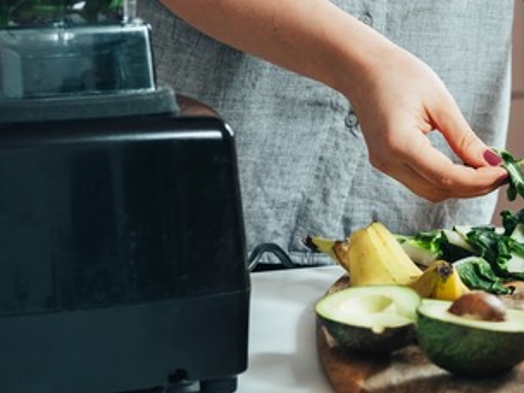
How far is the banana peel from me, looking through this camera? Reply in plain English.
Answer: The banana peel appears at a camera distance of 177cm.
